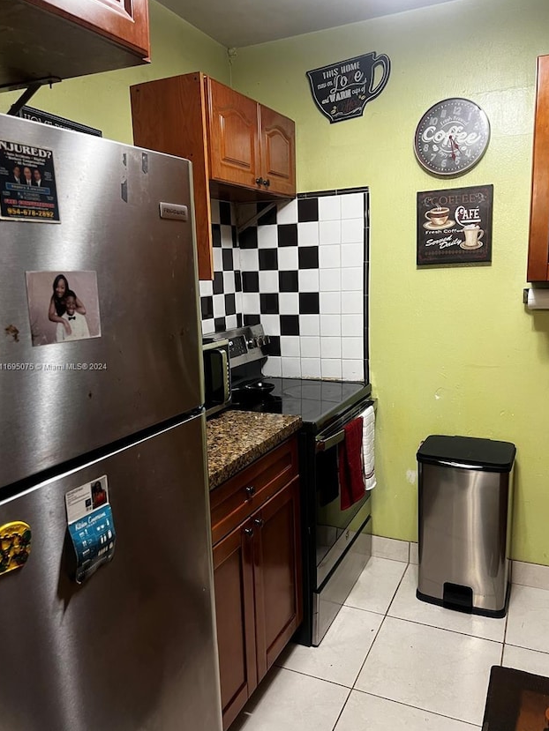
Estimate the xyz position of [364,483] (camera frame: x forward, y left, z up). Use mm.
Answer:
(2473, -405, -535)

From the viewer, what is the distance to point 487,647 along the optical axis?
215 cm

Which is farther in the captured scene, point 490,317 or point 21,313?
point 490,317

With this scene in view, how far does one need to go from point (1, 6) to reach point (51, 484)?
0.81 metres

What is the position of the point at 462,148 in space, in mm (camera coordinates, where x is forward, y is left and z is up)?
(2355, -810, 933)

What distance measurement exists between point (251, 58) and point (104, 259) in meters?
2.22

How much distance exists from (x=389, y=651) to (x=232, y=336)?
59.0 inches

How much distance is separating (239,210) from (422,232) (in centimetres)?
93

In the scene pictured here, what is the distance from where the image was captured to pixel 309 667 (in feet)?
6.83

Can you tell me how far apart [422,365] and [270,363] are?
2.61 feet

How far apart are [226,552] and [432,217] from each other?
1.70m

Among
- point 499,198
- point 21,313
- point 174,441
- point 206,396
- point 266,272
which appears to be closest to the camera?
point 21,313

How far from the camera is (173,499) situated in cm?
116

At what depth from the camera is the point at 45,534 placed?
0.86 m

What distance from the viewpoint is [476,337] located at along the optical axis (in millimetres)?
2475

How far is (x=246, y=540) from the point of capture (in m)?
1.73

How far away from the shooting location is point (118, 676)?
1.03 metres

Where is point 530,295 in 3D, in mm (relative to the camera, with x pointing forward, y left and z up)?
(2308, -1081, 294)

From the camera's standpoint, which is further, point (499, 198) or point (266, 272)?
point (266, 272)

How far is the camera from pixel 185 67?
241 cm

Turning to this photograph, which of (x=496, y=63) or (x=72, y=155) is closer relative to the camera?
(x=72, y=155)

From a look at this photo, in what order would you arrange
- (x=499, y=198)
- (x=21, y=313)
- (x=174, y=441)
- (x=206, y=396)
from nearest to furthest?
(x=21, y=313), (x=174, y=441), (x=206, y=396), (x=499, y=198)

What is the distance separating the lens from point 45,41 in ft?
3.54
